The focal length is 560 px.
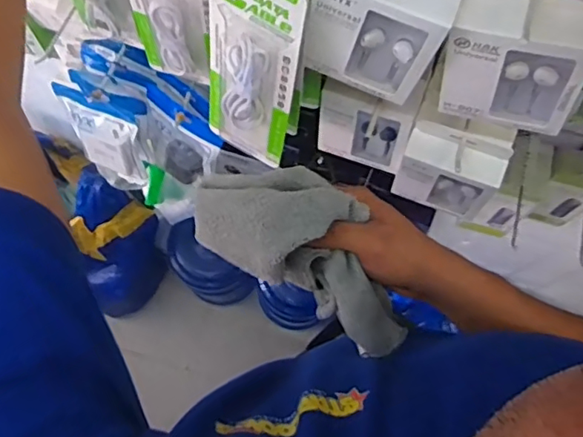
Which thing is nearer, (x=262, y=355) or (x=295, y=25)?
(x=295, y=25)

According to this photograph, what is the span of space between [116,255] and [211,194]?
3.953ft

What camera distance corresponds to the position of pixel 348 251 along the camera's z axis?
42.6cm

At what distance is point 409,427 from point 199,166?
0.46 metres

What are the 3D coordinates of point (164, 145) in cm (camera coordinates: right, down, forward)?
(-15.3, -8.9, 67.9)

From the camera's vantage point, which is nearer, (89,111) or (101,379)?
(101,379)

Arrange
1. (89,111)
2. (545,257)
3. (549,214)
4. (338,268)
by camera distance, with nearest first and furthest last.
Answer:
(338,268) → (89,111) → (549,214) → (545,257)

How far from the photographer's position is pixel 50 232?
0.25 metres

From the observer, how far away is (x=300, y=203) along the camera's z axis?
1.304ft

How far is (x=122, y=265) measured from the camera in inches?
62.28

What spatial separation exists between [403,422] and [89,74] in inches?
20.97

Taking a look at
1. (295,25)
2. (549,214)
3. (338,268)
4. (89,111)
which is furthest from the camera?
(549,214)

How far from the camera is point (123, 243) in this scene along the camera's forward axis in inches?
60.90

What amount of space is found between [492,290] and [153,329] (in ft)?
5.08

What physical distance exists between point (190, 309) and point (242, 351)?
9.16 inches

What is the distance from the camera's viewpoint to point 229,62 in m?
0.45

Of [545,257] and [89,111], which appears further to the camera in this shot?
[545,257]

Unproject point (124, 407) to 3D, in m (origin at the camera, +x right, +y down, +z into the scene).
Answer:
(-0.076, 0.086, 0.256)

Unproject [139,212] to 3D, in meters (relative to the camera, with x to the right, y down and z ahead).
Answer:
(-0.405, -0.016, 1.497)

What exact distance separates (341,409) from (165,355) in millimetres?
1667

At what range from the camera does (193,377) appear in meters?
1.89

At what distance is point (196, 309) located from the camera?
74.54 inches

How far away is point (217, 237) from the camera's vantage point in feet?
1.43
